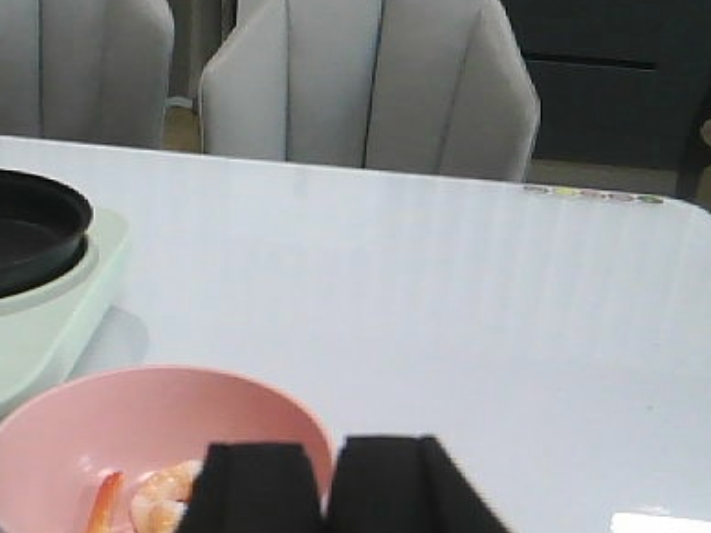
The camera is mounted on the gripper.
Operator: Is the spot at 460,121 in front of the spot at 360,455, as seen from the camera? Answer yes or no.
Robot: no
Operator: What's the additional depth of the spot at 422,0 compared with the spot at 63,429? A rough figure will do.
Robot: 96 cm
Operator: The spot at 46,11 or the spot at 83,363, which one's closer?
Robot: the spot at 83,363
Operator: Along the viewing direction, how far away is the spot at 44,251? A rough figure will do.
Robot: 45 cm
